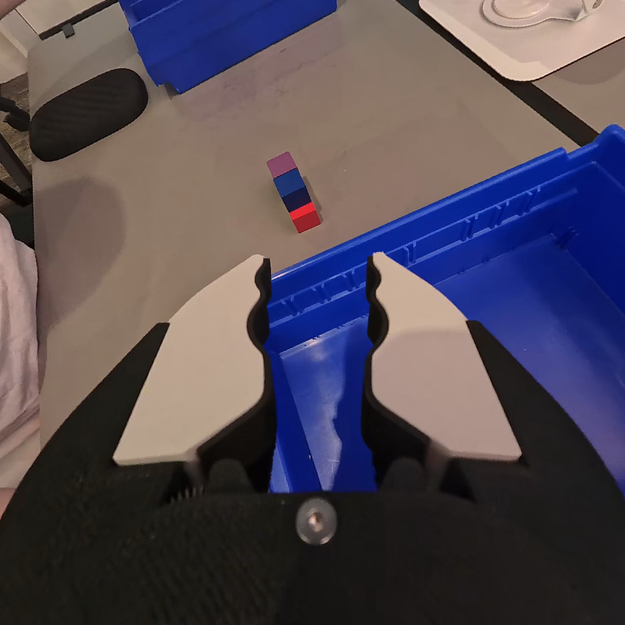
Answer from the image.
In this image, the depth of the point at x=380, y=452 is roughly 3.1in.
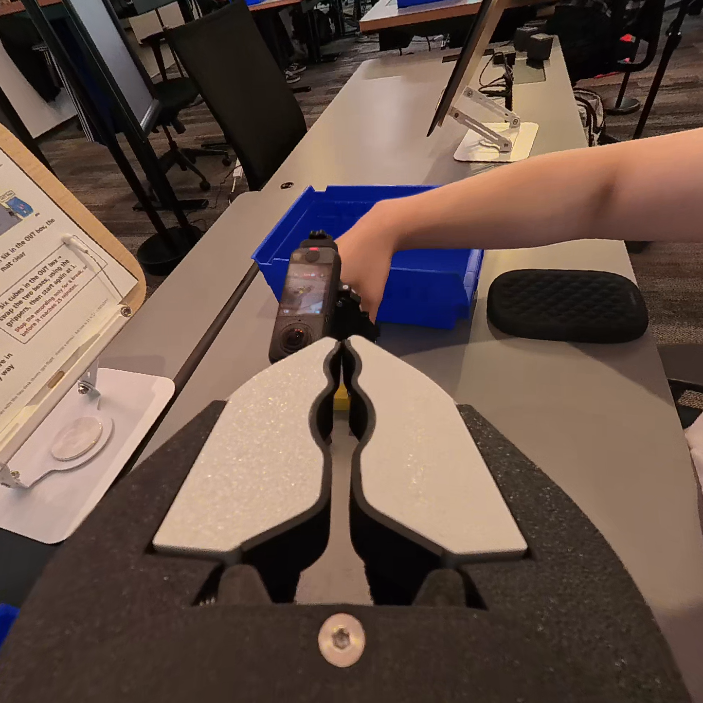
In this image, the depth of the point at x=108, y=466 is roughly 17.8in.
